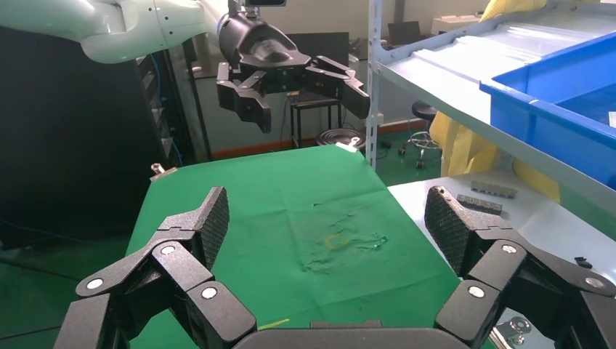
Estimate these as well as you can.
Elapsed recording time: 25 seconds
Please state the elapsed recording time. The elapsed recording time is 25 seconds.
Okay, how far behind the surface at (485, 281) does the surface at (21, 169) sit in inches? Just the number. 65.8
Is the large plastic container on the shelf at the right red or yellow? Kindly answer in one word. Blue.
Please report how much more distance separates the camera from the surface at (49, 107) than from the table located at (290, 204). Measure in inches. Just the number. 34.1
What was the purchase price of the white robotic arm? The photo cannot show this.
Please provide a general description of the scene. The photo shows an indoor workspace in which a green cloth covers a work surface, with black gripper fingers in the foreground. A white robotic arm with a black gripper extends from the upper left. On the right, a metal shelf holds a blue plastic container, and a stool stands in the background.
